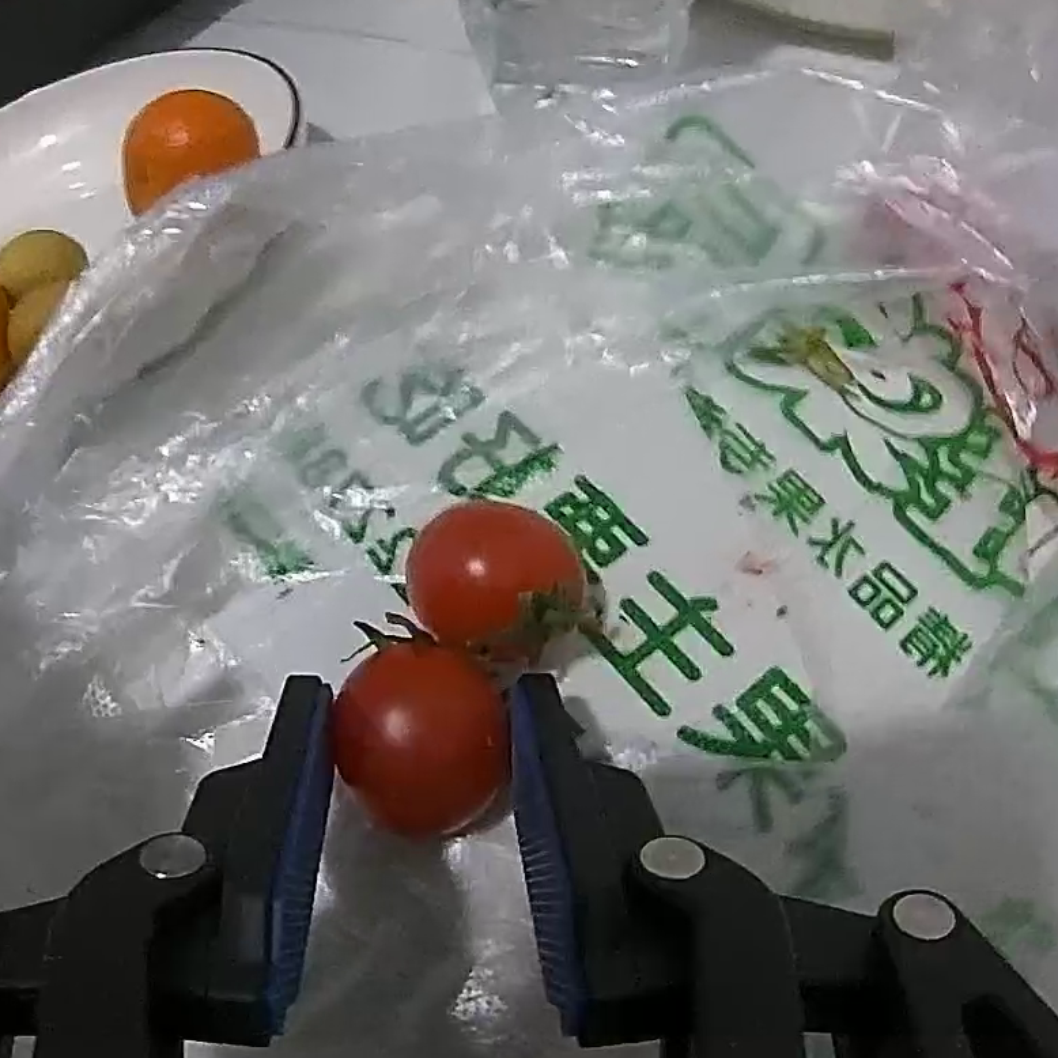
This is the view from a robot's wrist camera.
Determine whether the small red tomato at (492, 574) is wider than 0.016 m. True or false? -> True
Camera-to-small red tomato at (492, 574) range, in meters? Round it. -> 0.12 m
Which one is closer to the lens, the orange at (191, 132) or the round white plate, in this image? -> The orange
